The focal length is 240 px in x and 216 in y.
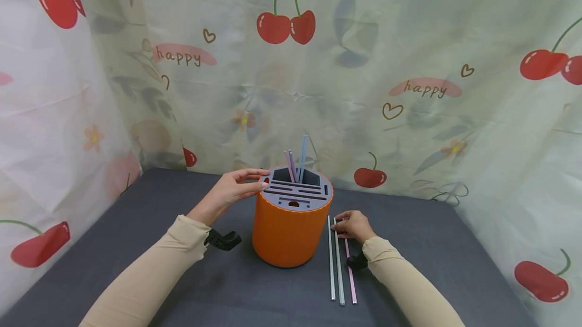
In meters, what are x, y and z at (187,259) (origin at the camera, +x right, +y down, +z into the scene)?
(-0.163, 0.168, 0.365)

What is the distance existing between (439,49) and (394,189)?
0.456m

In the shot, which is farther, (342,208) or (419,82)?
(342,208)

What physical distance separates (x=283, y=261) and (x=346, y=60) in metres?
0.530

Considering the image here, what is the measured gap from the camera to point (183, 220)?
375 millimetres

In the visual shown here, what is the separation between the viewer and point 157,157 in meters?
0.792

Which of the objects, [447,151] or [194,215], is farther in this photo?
[447,151]

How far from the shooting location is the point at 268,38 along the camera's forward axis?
21.54 inches

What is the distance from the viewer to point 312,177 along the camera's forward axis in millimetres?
510

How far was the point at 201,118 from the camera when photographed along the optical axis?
65.3 centimetres

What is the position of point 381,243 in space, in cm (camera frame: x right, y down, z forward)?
(18.0, 17.8, 47.1)

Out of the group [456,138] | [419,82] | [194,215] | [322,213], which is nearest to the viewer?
[194,215]

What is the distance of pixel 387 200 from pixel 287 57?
1.887 feet

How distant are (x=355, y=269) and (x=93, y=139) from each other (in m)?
0.665

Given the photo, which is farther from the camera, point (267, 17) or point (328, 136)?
point (328, 136)

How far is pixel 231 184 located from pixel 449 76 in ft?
1.874

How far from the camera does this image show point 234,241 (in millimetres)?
412

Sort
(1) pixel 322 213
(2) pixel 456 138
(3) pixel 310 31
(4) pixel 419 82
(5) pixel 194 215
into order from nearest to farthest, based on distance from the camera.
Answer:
(5) pixel 194 215 < (1) pixel 322 213 < (3) pixel 310 31 < (4) pixel 419 82 < (2) pixel 456 138

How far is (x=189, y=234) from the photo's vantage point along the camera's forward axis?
1.190 feet

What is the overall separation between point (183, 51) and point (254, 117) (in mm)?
240

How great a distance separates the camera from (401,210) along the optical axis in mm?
751

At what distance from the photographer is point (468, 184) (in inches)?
29.52

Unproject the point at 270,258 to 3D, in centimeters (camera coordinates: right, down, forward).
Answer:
(-4.5, 23.2, 51.3)
